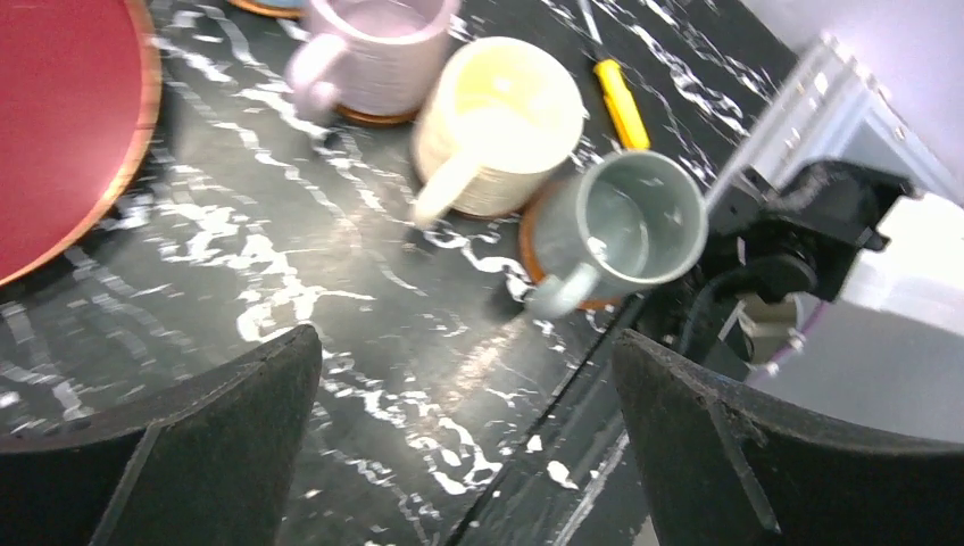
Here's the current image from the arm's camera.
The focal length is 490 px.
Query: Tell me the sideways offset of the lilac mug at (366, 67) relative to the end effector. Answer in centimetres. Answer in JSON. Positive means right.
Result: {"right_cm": -6.6}
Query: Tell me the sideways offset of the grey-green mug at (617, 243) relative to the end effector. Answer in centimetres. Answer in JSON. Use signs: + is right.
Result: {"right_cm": 11.7}
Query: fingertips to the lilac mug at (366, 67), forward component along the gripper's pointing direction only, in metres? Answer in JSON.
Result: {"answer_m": 0.221}
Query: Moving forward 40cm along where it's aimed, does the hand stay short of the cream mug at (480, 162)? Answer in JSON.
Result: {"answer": false}
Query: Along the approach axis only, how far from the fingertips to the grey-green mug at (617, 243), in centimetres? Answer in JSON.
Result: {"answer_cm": 18.8}
